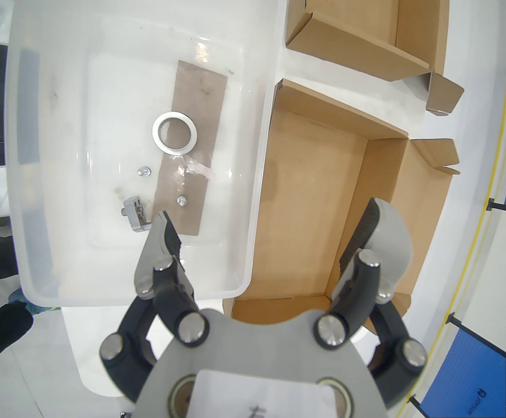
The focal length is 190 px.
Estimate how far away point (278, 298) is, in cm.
33.7
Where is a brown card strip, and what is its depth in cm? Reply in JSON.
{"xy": [193, 157], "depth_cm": 24.7}
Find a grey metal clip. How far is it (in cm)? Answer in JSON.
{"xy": [134, 211], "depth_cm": 21.7}
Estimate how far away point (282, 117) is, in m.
0.267
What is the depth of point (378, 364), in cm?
6.7
